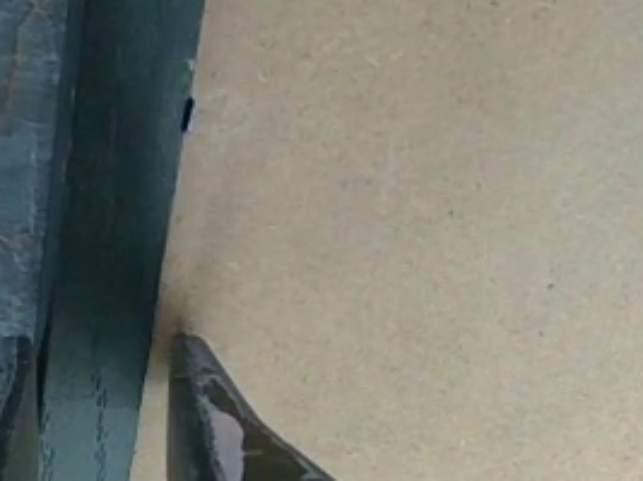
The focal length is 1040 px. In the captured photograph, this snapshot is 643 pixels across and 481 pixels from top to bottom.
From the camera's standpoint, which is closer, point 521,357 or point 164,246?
point 164,246

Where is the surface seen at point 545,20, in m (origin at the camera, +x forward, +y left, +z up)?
(0.142, -0.028, 0.028)

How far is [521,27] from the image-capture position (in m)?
0.14

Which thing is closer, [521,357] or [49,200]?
[49,200]

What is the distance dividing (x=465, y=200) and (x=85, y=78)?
5.6 centimetres

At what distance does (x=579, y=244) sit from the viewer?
0.526 ft

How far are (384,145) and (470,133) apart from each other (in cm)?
1.2

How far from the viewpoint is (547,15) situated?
0.14m

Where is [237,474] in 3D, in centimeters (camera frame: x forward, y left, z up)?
(9.5, 0.8, -2.1)

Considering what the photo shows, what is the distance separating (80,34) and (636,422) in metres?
0.11

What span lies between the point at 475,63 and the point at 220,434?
64 mm

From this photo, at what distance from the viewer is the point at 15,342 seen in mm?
135

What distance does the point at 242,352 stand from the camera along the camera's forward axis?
0.512ft

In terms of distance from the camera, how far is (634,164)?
15.6cm

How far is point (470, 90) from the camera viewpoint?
0.473 ft

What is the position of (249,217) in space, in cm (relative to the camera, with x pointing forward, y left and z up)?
(14.6, 1.1, 0.3)

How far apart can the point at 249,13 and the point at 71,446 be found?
0.203 ft

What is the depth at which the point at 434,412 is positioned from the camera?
16.8 centimetres

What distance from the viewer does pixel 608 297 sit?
16.7cm
